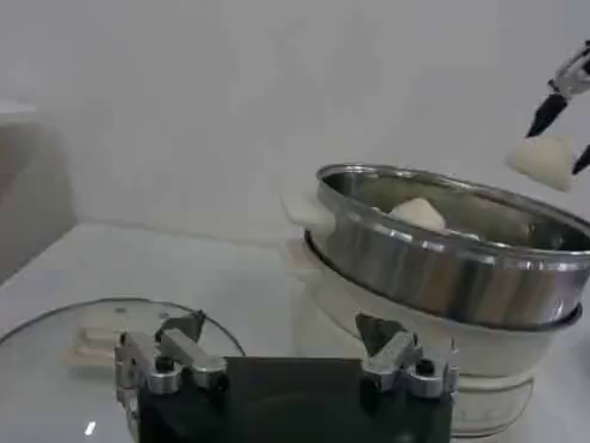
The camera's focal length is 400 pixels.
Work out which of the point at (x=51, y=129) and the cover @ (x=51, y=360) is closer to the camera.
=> The cover @ (x=51, y=360)
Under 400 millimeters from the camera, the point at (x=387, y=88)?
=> No
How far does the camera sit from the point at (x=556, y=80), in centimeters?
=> 45.3 centimeters
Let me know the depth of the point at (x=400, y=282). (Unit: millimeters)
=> 344 millimeters
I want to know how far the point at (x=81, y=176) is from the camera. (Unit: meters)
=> 0.735 meters
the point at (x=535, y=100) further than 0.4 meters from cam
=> Yes
